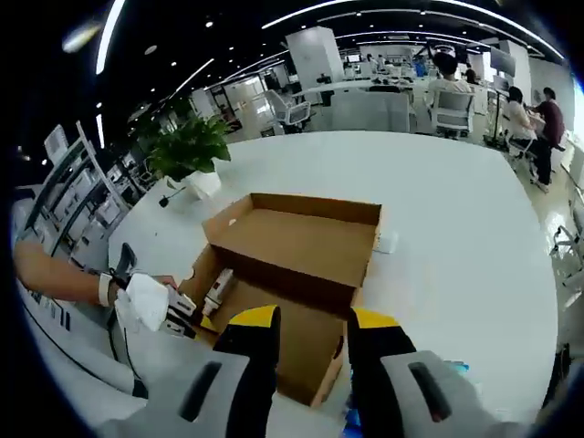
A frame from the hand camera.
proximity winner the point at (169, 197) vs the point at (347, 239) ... the point at (347, 239)
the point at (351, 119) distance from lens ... 995 millimetres
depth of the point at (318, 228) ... 357 millimetres
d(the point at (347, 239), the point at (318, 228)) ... 62 millimetres
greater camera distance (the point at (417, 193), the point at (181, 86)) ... the point at (181, 86)
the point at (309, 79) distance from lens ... 4162 millimetres
